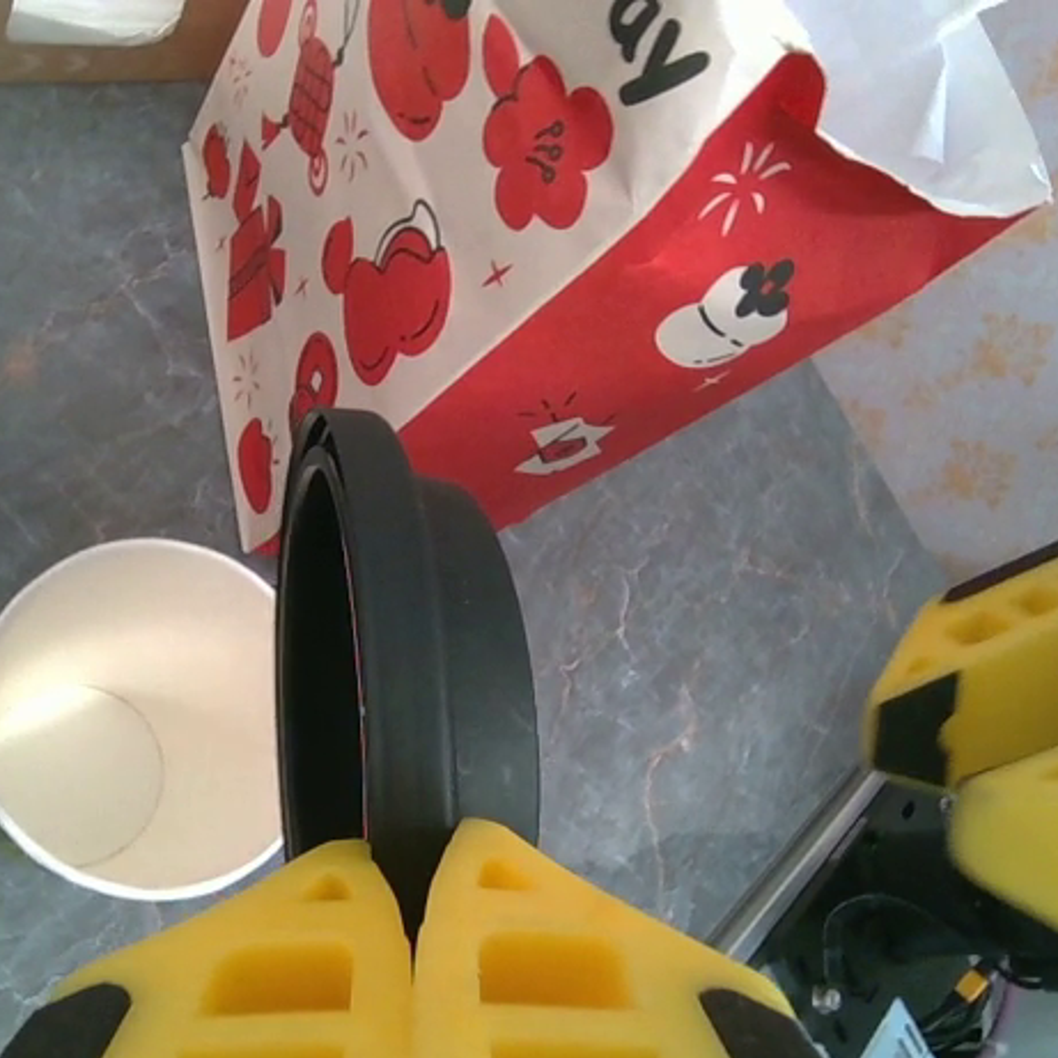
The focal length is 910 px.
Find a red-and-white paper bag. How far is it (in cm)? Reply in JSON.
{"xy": [524, 253], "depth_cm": 22.7}
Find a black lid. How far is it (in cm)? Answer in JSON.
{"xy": [409, 643], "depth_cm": 8.9}
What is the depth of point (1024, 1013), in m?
0.56
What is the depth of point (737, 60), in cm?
17.7
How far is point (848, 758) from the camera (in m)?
0.53
